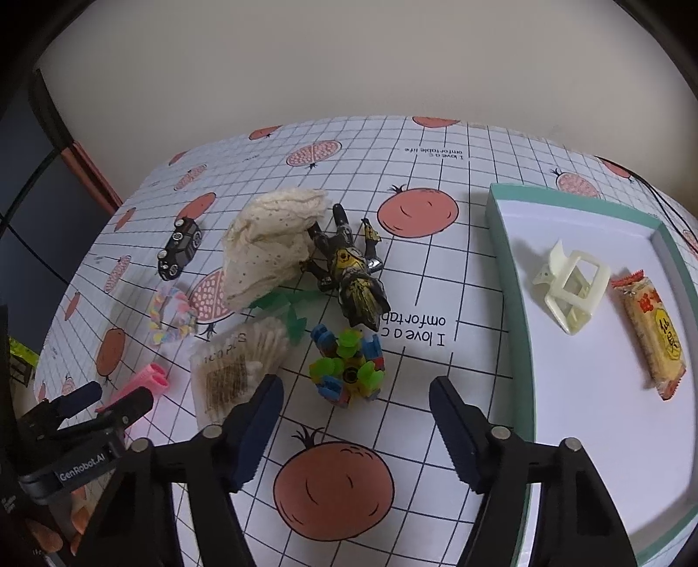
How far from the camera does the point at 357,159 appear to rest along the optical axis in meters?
0.272

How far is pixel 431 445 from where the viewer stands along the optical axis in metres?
0.128

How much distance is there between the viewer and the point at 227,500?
0.047 metres

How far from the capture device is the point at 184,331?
193 millimetres

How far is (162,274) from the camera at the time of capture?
0.707 feet

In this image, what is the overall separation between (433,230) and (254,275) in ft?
0.449

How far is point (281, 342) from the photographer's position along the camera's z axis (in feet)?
0.520

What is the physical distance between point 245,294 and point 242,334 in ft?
0.082

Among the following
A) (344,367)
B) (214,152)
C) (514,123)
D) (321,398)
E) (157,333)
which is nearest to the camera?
(344,367)

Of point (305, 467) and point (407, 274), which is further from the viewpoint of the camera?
point (407, 274)

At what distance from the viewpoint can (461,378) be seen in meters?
0.142

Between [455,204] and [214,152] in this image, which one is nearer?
[455,204]

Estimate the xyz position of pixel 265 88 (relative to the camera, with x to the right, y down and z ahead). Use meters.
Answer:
(-0.167, -0.415, 0.363)

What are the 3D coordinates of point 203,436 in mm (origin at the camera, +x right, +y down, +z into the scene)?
(-47, 41, 67)

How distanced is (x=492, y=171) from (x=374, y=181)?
0.125 metres

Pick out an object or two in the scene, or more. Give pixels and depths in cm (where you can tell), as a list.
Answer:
- teal-rimmed tray (508,279): 14.7 cm
- cream lace cloth (273,248)
- snack packet (652,336)
- colourful block toy (346,369): 12.4 cm

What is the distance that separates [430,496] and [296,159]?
36.5 cm

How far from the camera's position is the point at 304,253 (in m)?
0.176
